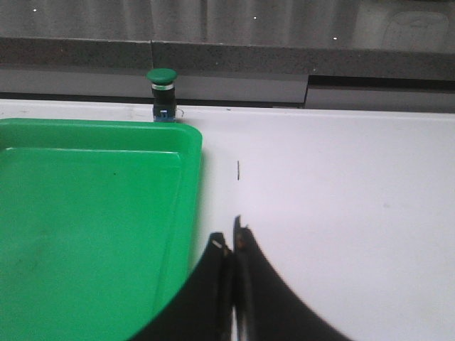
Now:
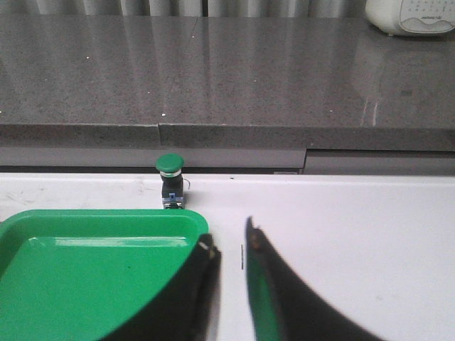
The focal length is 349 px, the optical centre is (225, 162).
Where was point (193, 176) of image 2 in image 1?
[187, 107]
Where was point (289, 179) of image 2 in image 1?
[289, 111]
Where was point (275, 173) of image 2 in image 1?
[274, 107]
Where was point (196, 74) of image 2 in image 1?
[193, 11]
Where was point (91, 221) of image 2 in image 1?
[75, 130]
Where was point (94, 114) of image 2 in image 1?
[83, 33]
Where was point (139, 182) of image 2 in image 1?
[129, 110]
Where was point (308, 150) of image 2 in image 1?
[310, 78]
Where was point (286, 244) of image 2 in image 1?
[286, 161]
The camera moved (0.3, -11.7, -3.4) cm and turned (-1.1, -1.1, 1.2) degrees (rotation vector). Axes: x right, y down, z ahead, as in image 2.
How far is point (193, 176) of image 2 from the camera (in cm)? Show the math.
Match in image 1: (187, 107)
Lens distortion: small
With the camera's turn undone = (187, 107) rotated by (1.1, 1.1, -1.2) degrees = (192, 101)
Shift in y = 101 − 176 = -75 px
Pixels from centre = 101 − 162 = -61 px
Depth = (focal length × move down − pixels from centre × move ahead) / shift = (349 × (-11.7) − (-61) × (-3.4)) / (-75) = (-4083.3 − 207.4) / (-75) = -4290.7 / (-75) = 57.2 cm
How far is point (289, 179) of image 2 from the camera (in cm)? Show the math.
Match in image 1: (289, 111)
Lens distortion: small
With the camera's turn undone = (289, 111) rotated by (1.1, 1.1, -1.2) degrees = (295, 103)
Shift in y = 103 − 179 = -76 px
Pixels from centre = 103 − 162 = -59 px
Depth = (focal length × move down − pixels from centre × move ahead) / shift = (349 × (-11.7) − (-59) × (-3.4)) / (-76) = (-4083.3 − 200.6) / (-76) = -4283.9 / (-76) = 56.4 cm
